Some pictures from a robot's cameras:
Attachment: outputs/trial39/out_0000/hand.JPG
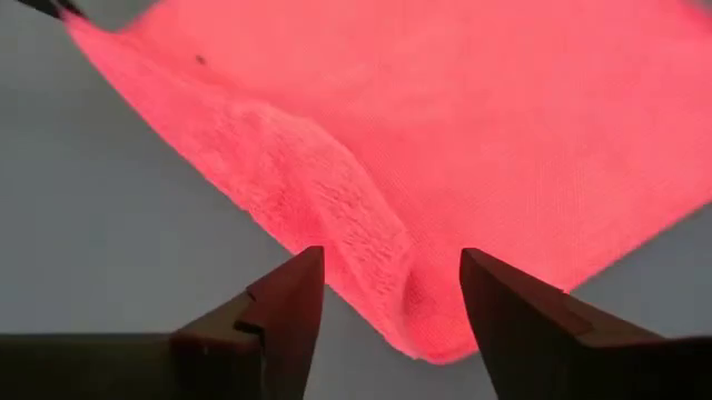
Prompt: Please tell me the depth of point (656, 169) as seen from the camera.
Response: 6.0 inches

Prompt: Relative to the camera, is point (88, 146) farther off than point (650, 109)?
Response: yes

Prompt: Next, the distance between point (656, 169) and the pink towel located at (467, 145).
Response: 3.1 inches

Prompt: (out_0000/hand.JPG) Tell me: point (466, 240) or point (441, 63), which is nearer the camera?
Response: point (466, 240)

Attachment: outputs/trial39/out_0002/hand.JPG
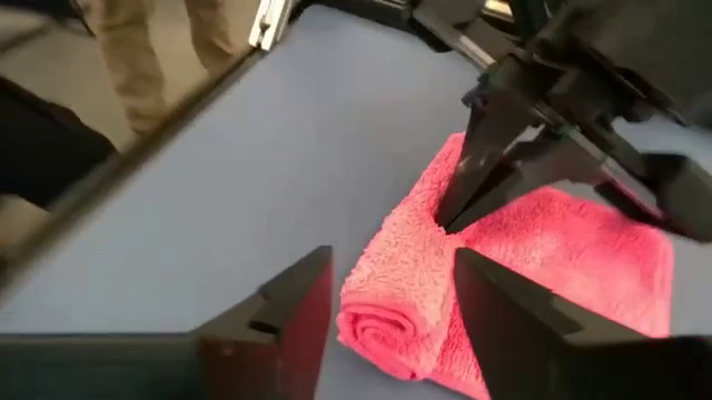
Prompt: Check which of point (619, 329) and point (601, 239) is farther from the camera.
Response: point (601, 239)

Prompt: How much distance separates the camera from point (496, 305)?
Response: 3.1 inches

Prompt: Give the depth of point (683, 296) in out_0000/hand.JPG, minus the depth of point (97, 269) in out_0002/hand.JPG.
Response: -1.2 inches

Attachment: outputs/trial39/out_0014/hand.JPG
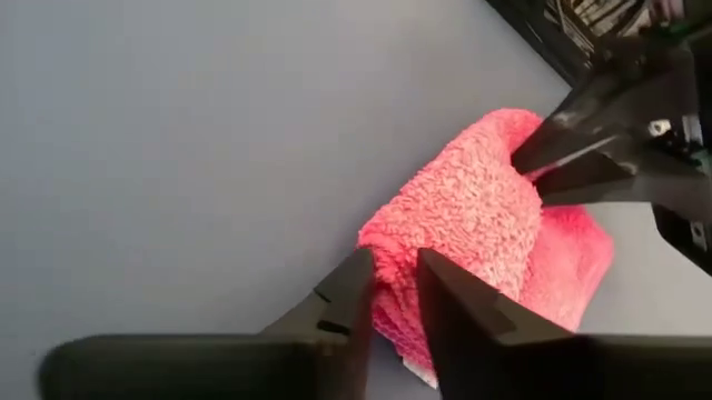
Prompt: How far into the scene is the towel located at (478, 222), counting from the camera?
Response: 5.0 inches

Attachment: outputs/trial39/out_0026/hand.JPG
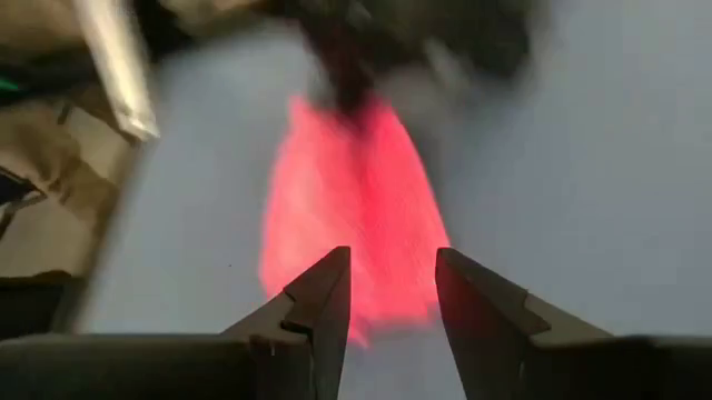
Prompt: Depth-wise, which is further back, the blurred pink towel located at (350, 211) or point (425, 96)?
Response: point (425, 96)

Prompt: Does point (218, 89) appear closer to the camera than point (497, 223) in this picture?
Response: no

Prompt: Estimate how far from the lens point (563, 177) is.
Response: 6.9 inches

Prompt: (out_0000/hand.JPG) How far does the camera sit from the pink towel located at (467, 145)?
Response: 7.1 inches

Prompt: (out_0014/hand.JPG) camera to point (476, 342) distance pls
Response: 2.5 inches

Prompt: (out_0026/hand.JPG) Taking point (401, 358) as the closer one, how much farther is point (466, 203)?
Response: 1.2 inches

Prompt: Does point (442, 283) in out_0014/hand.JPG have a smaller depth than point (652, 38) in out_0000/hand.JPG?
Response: yes

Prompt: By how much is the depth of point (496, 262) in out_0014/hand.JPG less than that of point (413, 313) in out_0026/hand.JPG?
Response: 1.5 inches

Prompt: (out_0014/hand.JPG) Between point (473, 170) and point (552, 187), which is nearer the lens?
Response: point (473, 170)

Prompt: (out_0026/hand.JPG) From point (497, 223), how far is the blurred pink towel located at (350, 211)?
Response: 3.1 inches

